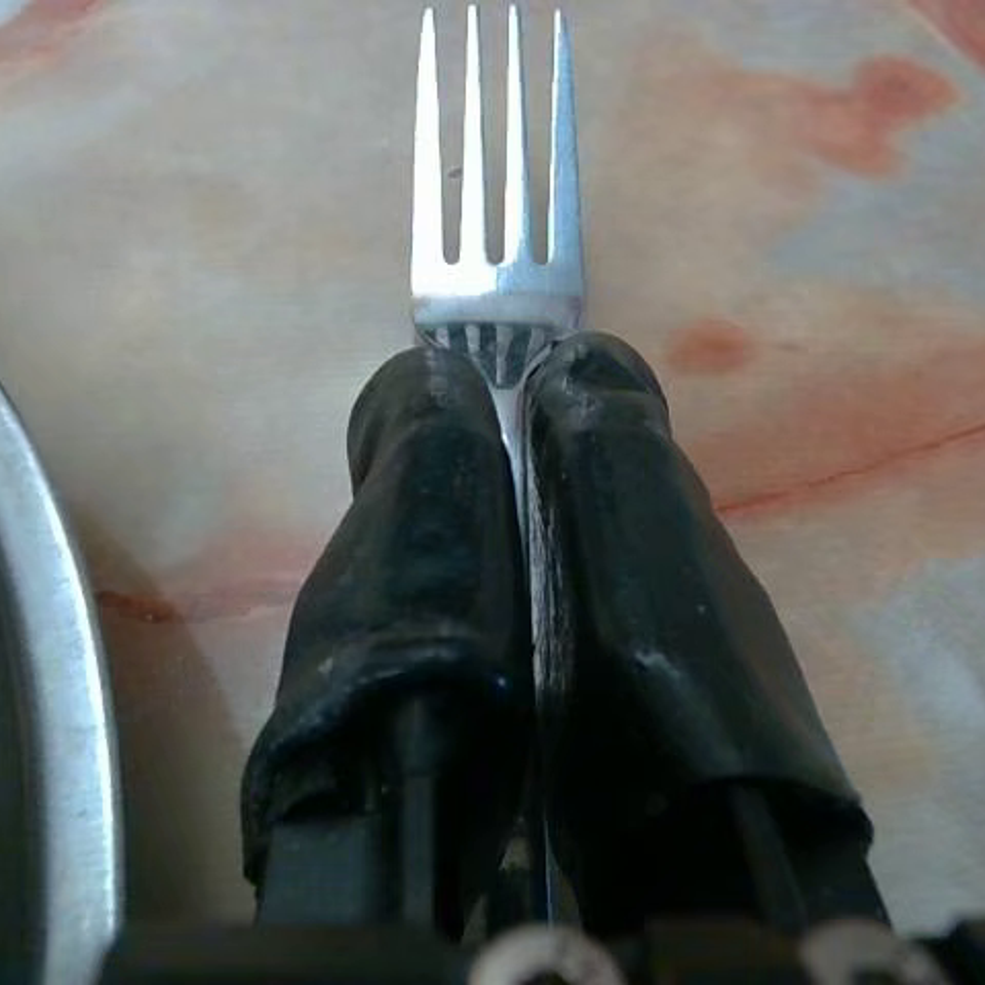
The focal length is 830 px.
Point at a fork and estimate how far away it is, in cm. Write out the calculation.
Pixel: (505, 312)
Edge pixels: (411, 262), (581, 262)
Apparent size = 581 - 411 = 170 px
Physical size ~ 2.6 cm
Distance = focal length * physical size / apparent size = 830 * 2.6 / 170 = 12.7 cm
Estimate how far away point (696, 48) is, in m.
0.167
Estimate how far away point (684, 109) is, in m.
0.156
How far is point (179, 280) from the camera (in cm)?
12.7
